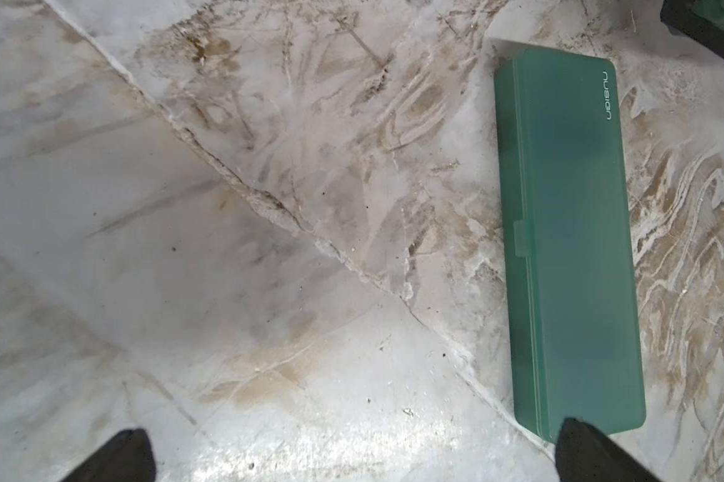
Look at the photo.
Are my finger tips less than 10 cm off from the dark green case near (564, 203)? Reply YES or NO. NO
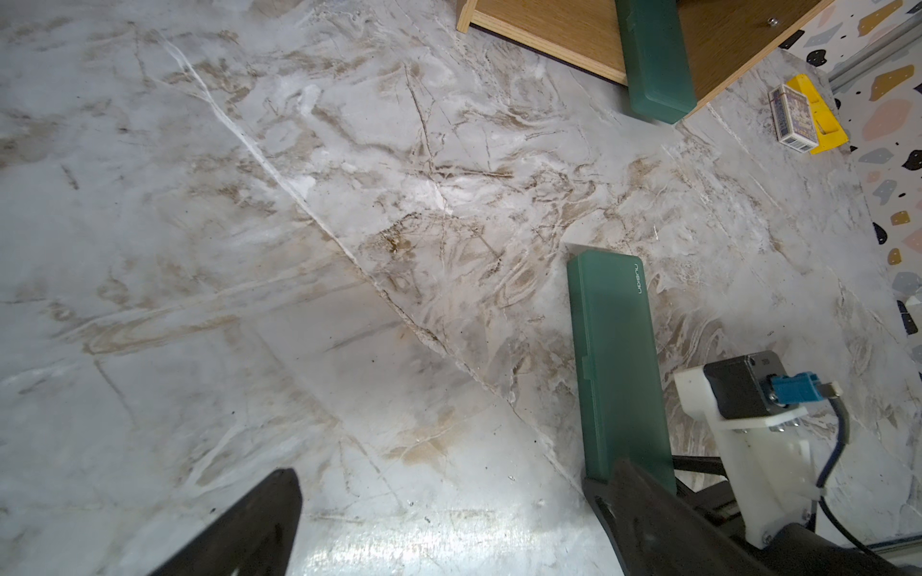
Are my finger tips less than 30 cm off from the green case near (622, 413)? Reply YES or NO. YES
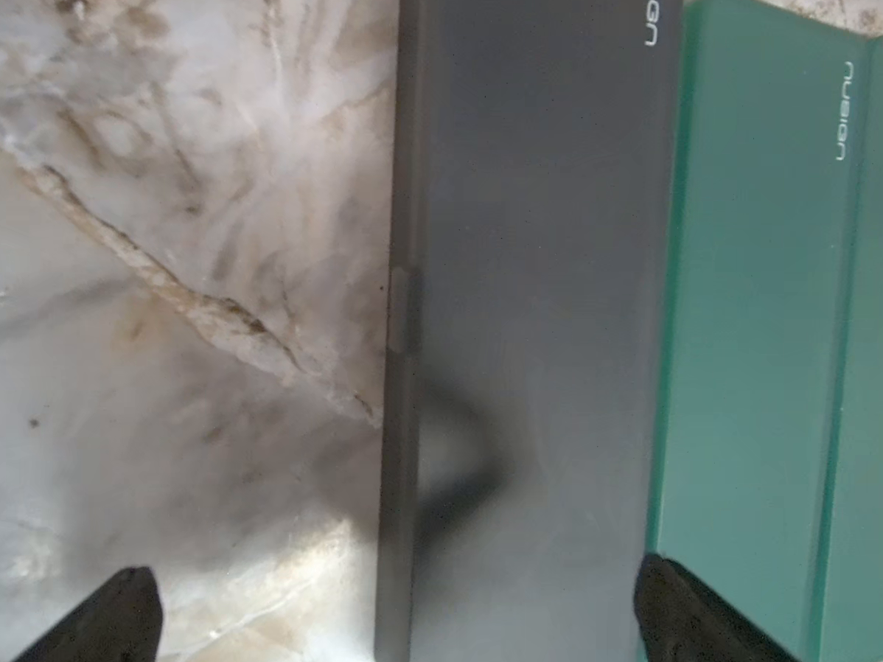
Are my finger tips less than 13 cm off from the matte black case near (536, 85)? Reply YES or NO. YES
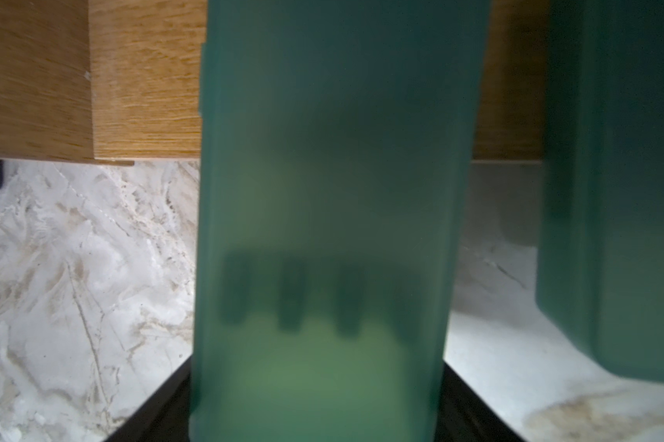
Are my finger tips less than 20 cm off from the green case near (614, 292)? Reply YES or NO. YES
